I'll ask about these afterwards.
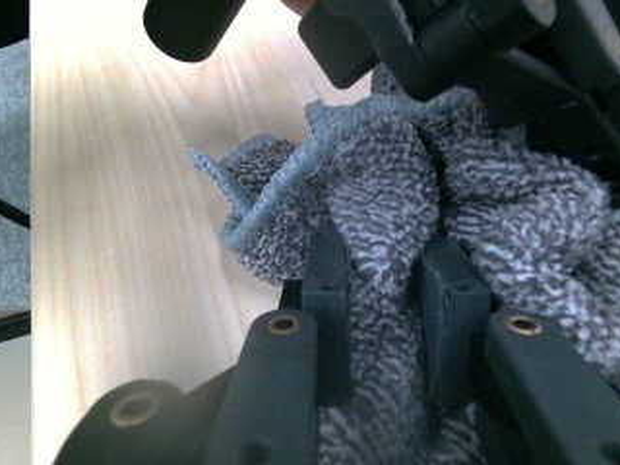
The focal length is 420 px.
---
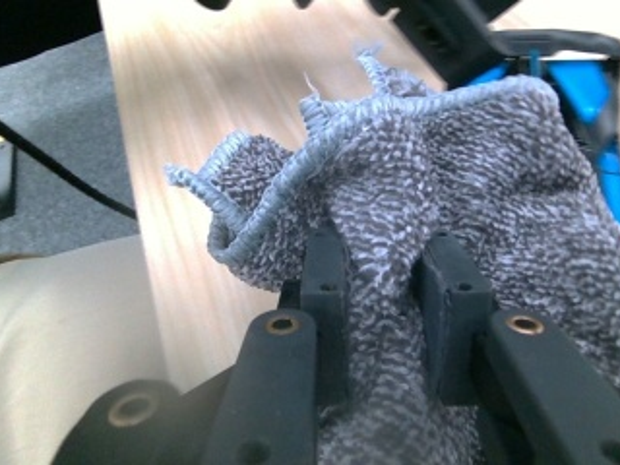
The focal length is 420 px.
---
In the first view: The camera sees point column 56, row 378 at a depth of 13cm.
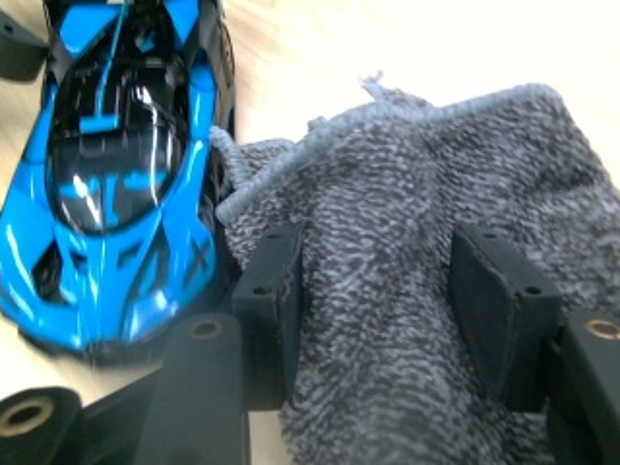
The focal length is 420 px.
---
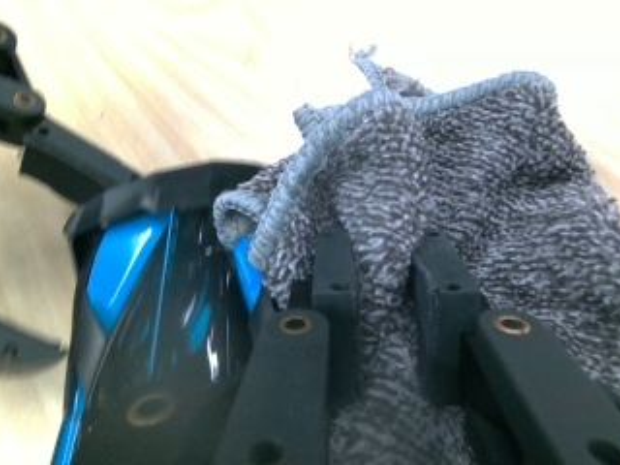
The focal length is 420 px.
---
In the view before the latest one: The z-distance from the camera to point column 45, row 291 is 12cm.
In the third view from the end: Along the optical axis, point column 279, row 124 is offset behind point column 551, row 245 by 13cm.
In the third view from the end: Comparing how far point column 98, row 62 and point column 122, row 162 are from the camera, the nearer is point column 122, row 162.
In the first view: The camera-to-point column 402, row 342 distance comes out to 8cm.
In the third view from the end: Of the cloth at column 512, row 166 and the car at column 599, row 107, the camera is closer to the cloth.
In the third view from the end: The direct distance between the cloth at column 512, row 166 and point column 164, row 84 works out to 22cm.
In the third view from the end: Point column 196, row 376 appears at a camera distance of 16cm.
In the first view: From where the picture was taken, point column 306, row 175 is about 9cm away.
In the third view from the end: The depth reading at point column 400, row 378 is 8cm.
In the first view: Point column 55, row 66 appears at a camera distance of 21cm.
